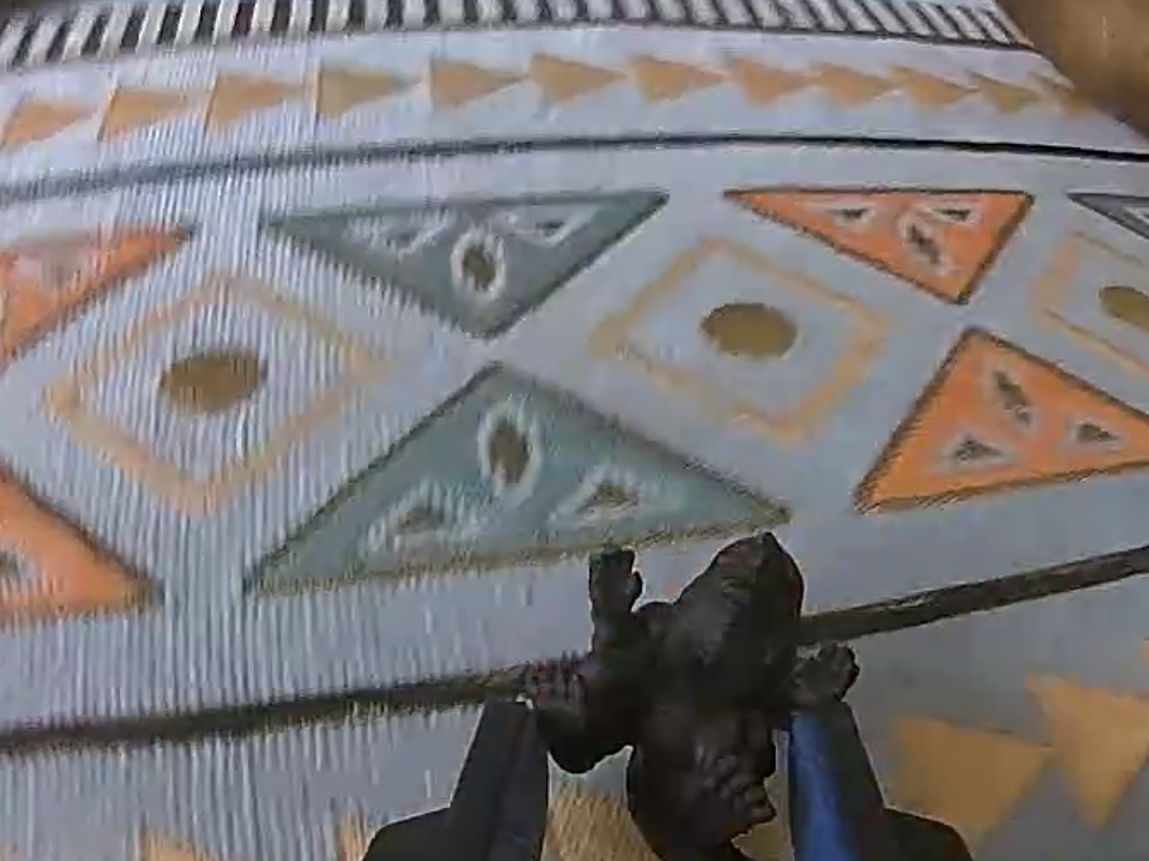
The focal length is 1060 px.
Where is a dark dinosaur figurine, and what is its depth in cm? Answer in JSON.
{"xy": [697, 690], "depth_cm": 12.6}
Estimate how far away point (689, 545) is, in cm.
16.2
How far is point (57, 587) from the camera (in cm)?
13.7
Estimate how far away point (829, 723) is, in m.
0.11
